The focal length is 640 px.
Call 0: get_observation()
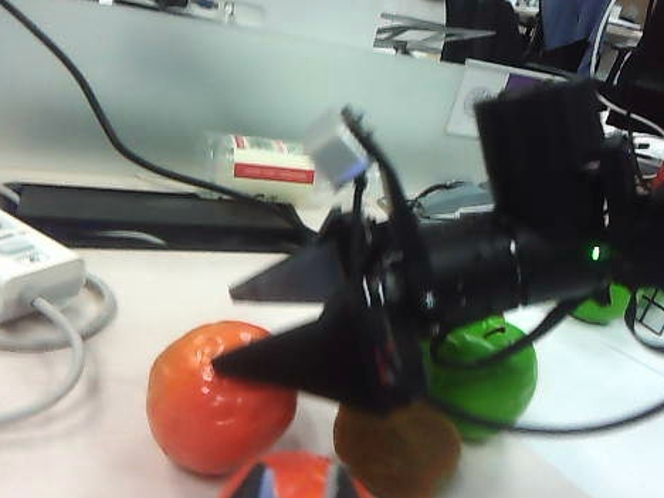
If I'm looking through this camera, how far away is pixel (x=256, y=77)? approx. 641 mm
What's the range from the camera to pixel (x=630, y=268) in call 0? approx. 302 mm
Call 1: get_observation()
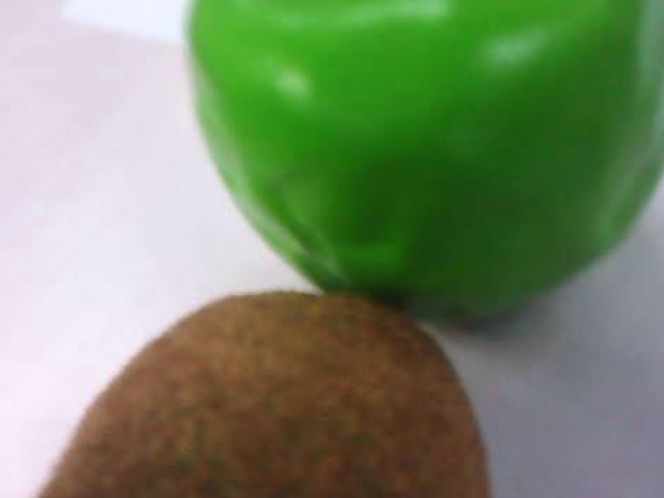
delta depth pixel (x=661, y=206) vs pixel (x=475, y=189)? approx. 56 mm
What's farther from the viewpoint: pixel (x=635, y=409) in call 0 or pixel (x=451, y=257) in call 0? pixel (x=635, y=409) in call 0
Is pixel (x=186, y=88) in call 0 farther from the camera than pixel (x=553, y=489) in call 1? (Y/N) Y
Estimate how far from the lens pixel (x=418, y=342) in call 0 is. approx. 288 mm
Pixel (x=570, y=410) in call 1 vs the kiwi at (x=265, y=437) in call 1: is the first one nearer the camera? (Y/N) N
